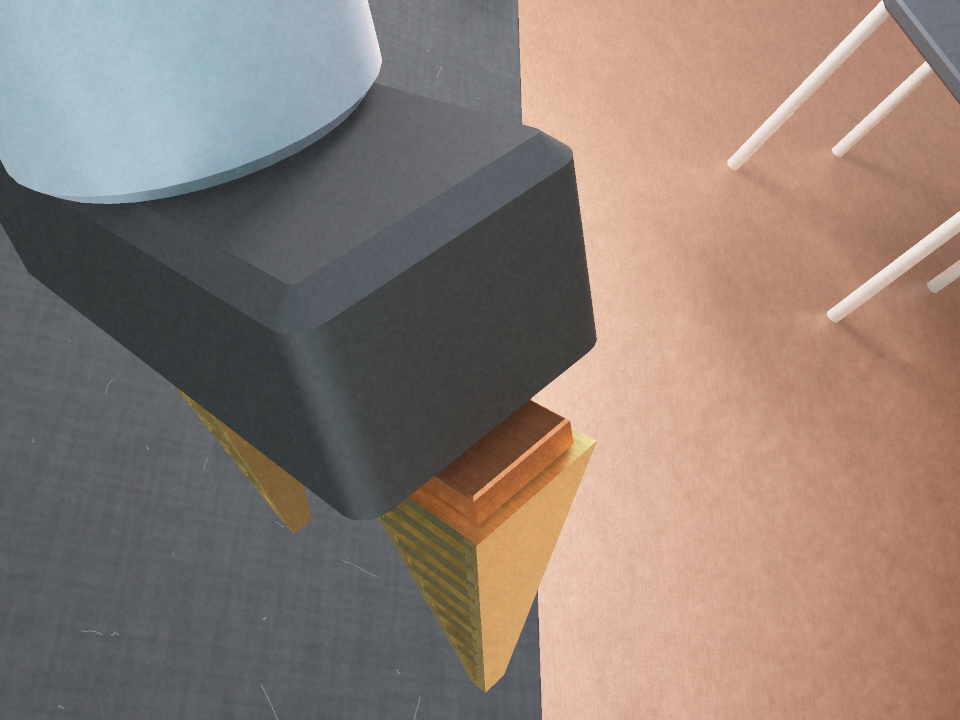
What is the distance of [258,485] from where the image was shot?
0.836 ft

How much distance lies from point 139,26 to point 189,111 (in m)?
0.012

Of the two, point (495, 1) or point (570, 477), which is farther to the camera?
point (495, 1)

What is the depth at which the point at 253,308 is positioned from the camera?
12.0 centimetres

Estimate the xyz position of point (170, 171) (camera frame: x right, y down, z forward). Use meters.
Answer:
(-0.043, -0.026, 0.136)

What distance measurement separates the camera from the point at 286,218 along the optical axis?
13.0 cm

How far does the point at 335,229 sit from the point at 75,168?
0.041 m

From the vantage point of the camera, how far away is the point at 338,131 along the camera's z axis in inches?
5.85

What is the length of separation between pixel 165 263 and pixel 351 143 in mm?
32

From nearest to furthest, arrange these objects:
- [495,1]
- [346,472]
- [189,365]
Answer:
[346,472] → [189,365] → [495,1]

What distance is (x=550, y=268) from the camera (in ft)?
0.466

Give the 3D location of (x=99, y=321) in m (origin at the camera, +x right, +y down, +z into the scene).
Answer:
(-0.073, -0.007, 0.186)

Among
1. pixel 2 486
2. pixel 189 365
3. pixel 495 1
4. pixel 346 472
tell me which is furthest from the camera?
pixel 495 1

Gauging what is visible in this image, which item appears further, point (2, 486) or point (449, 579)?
point (2, 486)

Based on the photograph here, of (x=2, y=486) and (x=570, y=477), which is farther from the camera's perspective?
(x=2, y=486)

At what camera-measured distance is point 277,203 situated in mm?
134

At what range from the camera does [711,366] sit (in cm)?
167.1

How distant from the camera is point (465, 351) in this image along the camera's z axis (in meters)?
0.136

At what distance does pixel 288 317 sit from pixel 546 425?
0.051 metres

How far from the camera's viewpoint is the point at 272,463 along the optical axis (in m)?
0.251

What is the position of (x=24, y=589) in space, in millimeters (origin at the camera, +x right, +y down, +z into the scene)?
(-207, 104, 441)

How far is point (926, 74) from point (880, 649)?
3.999ft

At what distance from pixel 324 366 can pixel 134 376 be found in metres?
0.432
